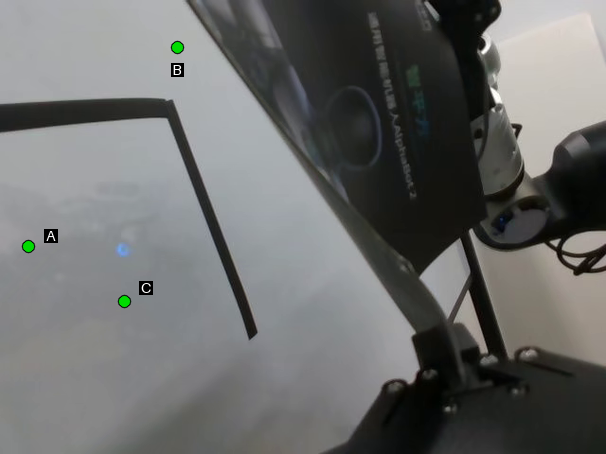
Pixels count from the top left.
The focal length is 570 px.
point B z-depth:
50.6 cm
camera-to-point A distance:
32.7 cm
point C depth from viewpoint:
38.0 cm
